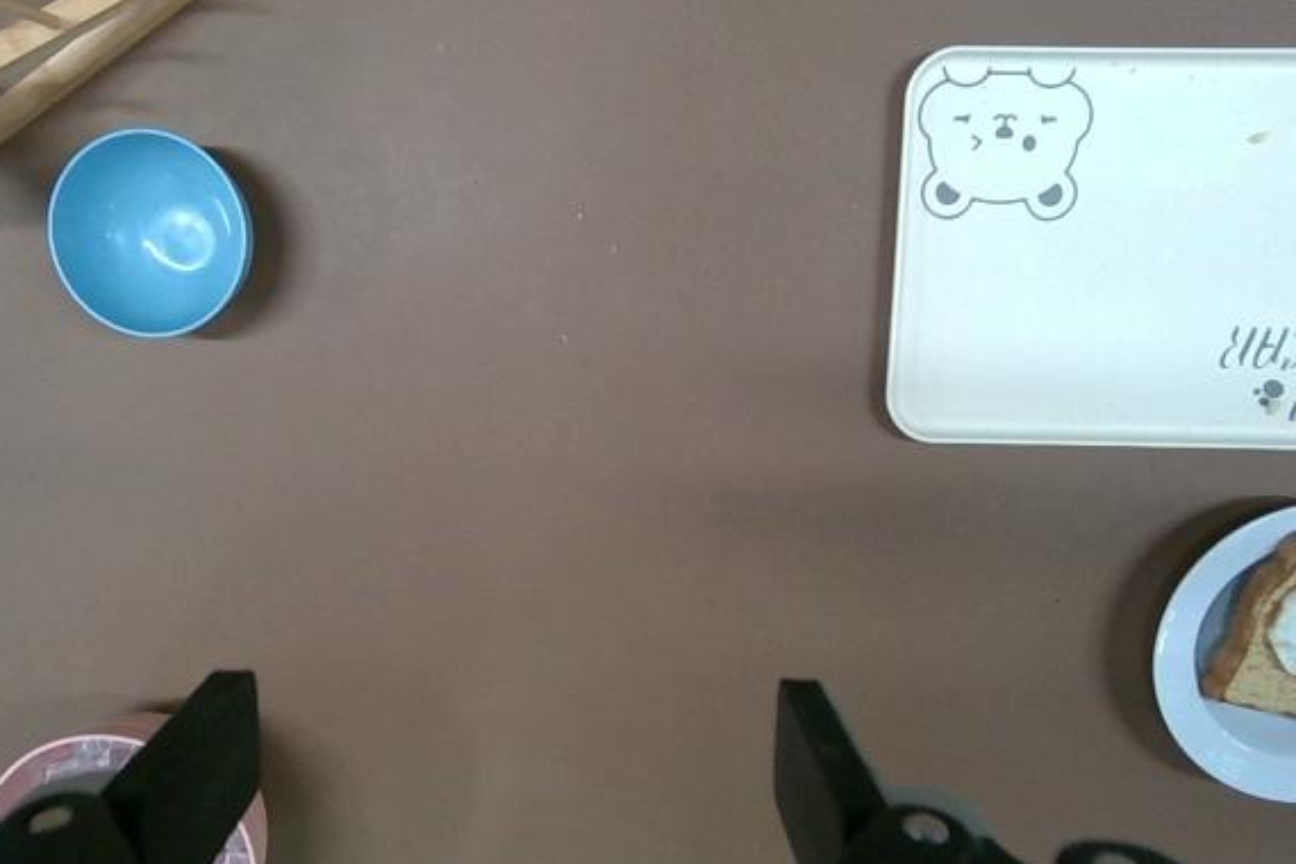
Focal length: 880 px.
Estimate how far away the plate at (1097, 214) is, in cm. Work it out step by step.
True span ~ 26.7 cm
Opposite edges: (1090, 445), (1095, 49)
Span in pixels = sqrt((1095 - 1090)**2 + (445 - 49)**2) = 396 px
Distance from the camera = focal length * true span / span in pixels = 880 * 26.7 / 396 = 59.3 cm
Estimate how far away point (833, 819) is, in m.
0.116
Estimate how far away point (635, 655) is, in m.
0.658
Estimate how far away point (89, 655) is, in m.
0.680
